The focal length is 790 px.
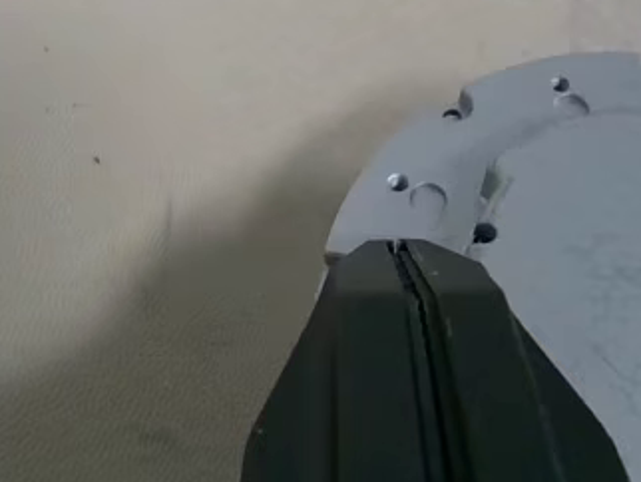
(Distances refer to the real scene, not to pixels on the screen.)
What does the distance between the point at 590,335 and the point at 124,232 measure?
0.251ft

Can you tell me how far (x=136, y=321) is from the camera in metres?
0.124

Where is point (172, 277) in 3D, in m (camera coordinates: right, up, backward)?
(-0.024, -0.006, -0.129)

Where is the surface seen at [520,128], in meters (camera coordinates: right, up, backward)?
(0.028, 0.016, -0.111)

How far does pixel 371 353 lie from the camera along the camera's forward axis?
69 millimetres

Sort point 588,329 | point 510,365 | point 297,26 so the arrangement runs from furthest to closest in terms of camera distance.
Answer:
point 297,26 → point 588,329 → point 510,365

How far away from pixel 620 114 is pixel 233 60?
0.253 ft

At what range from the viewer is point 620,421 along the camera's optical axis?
86 millimetres

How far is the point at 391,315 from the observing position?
0.236 feet

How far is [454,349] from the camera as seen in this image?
0.067 m

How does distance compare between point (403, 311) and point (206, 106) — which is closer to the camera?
point (403, 311)

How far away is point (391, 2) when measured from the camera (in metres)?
0.172

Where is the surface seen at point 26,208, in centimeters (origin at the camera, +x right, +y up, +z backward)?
(-4.9, 0.5, -13.0)

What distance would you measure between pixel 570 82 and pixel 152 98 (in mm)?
75

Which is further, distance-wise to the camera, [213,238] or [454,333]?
[213,238]

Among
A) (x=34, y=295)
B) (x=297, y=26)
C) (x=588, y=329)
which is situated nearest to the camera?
(x=588, y=329)

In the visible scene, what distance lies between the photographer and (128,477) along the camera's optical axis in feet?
0.365

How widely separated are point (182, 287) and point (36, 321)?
0.89 inches

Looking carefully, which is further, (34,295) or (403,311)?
(34,295)

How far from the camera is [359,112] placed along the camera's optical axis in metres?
0.154

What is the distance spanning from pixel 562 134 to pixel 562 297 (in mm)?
26

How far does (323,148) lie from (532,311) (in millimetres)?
66

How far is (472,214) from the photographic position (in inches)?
4.04
